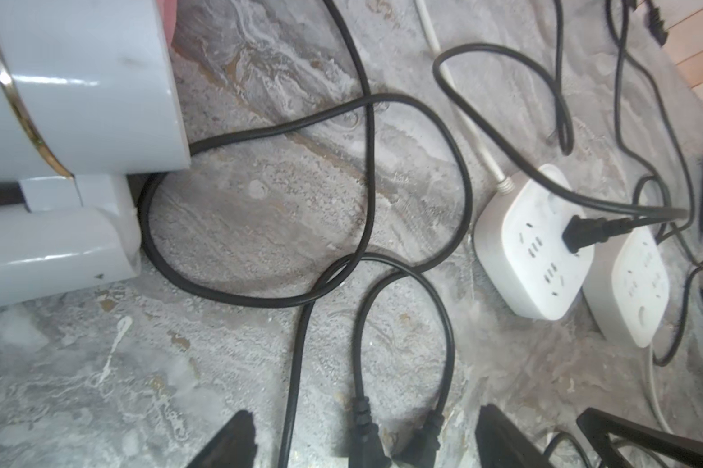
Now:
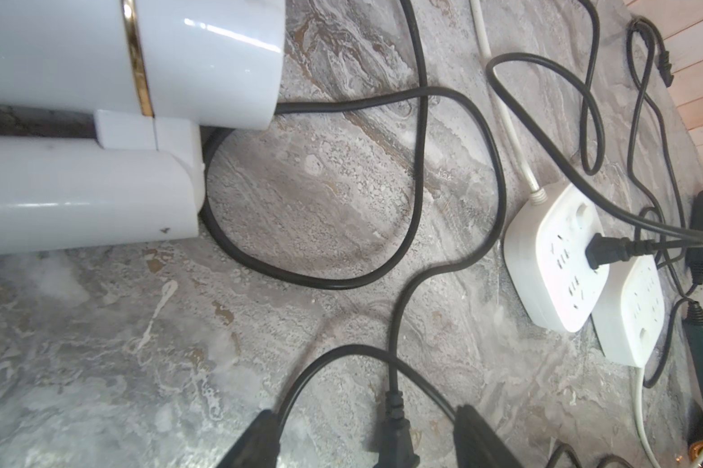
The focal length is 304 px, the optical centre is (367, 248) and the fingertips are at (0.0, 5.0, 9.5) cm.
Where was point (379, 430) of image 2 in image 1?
[349, 436]
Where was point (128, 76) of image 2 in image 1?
[31, 146]
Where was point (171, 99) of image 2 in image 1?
[83, 159]
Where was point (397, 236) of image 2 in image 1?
[354, 245]
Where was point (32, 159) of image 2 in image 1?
out of view
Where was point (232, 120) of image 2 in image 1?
[150, 167]
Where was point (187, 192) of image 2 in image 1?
[113, 239]
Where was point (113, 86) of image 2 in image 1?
[22, 157]
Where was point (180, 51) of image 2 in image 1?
[70, 118]
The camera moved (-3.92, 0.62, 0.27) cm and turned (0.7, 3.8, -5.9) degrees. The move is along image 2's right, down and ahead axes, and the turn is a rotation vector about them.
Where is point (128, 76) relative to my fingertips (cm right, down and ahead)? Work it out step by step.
Same point in image 1: (31, 146)
Lens distortion: small
Without the rotation = (31, 146) rotated by (-0.7, -3.8, 5.9) degrees = (-2, 105)
Parallax in x = -2 − 128 = -130 px
Pixels from centre = -2 − 367 = -369 px
Depth = (focal length × move right − pixels from centre × move ahead) ÷ parallax = (304 × (-3.92) − (-369) × 0.27) ÷ (-130) = (-1191.68 − (-99.63)) ÷ (-130) = -1092.05 ÷ (-130) = 8.4 cm
Right of the camera ≈ -6.6 cm
Down from the camera ≈ -4.5 cm
From the fingertips = (right, down, depth) − fingertips = (-6.6, -4.5, 8.4) − (0.0, 5.0, 9.5) = (-6.6, -9.5, -1.1) cm
Is that point where the fingertips would close? no
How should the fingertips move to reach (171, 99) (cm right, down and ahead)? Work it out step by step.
Same point in image 1: (83, 159)
Lens distortion: small
Without the rotation = (83, 159) rotated by (-0.7, -3.8, 5.9) degrees = (56, 126)
Parallax in x = 56 − 171 = -115 px
Pixels from centre = 56 − 367 = -311 px
Depth = (focal length × move right − pixels from centre × move ahead) ÷ parallax = (304 × (-3.92) − (-311) × 0.27) ÷ (-115) = (-1191.68 − (-83.97)) ÷ (-115) = -1107.71 ÷ (-115) = 9.6 cm
Right of the camera ≈ -6.2 cm
Down from the camera ≈ -4.5 cm
From the fingertips = (right, down, depth) − fingertips = (-6.2, -4.5, 9.6) − (0.0, 5.0, 9.5) = (-6.2, -9.5, 0.1) cm
Is that point where the fingertips would close? no
